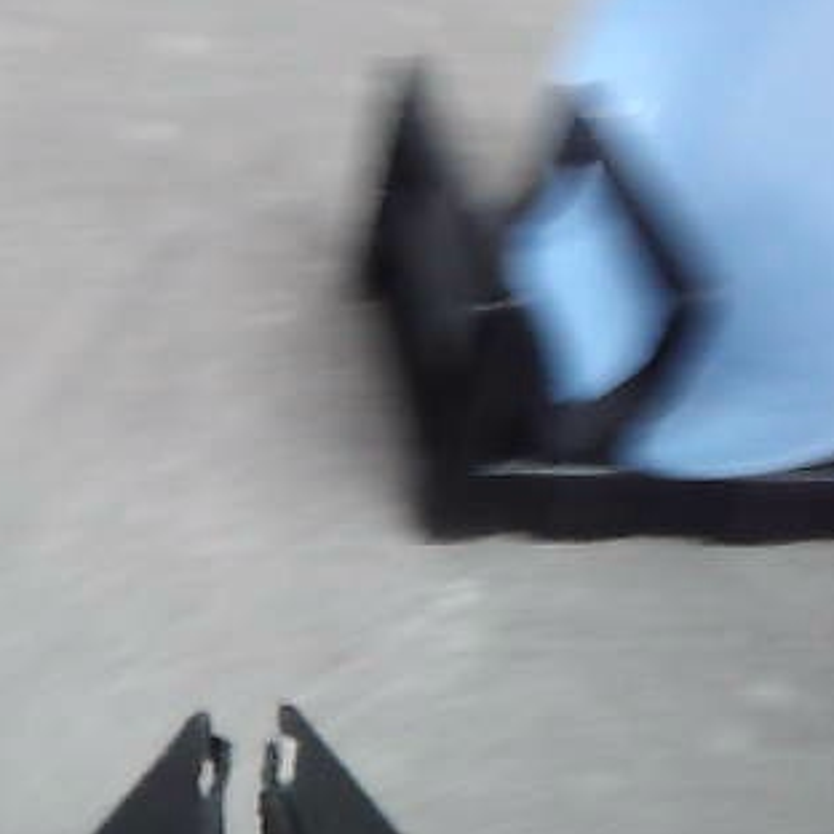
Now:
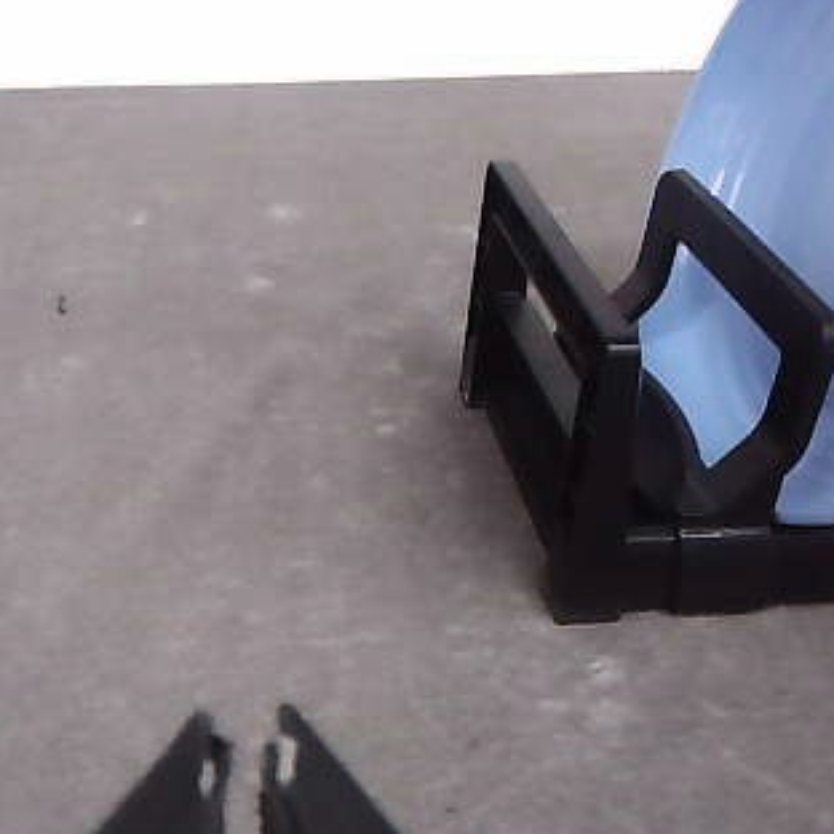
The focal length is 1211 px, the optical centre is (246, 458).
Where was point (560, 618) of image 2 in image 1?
[430, 536]
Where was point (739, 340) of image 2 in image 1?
[635, 269]
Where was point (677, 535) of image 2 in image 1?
[553, 471]
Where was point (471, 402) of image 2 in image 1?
[367, 295]
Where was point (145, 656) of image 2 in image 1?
[26, 549]
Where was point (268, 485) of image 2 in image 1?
[159, 369]
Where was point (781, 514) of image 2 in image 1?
[645, 455]
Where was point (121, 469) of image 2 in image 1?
[10, 339]
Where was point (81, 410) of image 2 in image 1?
out of view
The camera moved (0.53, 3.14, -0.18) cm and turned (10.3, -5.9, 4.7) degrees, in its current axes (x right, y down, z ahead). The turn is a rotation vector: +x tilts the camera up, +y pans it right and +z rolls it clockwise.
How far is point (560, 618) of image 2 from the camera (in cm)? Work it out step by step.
In image 1: (430, 536)
Lens distortion: small
Without the rotation = (430, 536) rotated by (-10.3, 5.9, -4.7) degrees = (583, 742)
Disparity in y = 742 - 618 = 124 px
Pixels from centre = 742 - 458 = 284 px
Depth = (focal length · move down - pixels from centre · move ahead) / disparity = (1211 · 3.14 - 284 · (-0.18)) / 124 = (3802.54 - (-51.12)) / 124 = 3853.66 / 124 = 31.1 cm
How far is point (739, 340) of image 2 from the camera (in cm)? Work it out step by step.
In image 1: (635, 269)
Lens distortion: small
Without the rotation = (635, 269) rotated by (-10.3, 5.9, -4.7) degrees = (763, 448)
Disparity in y = 448 - 340 = 108 px
Pixels from centre = 448 - 458 = -10 px
Depth = (focal length · move down - pixels from centre · move ahead) / disparity = (1211 · 3.14 - (-10) · (-0.18)) / 108 = (3802.54 - 1.8) / 108 = 3800.74 / 108 = 35.2 cm
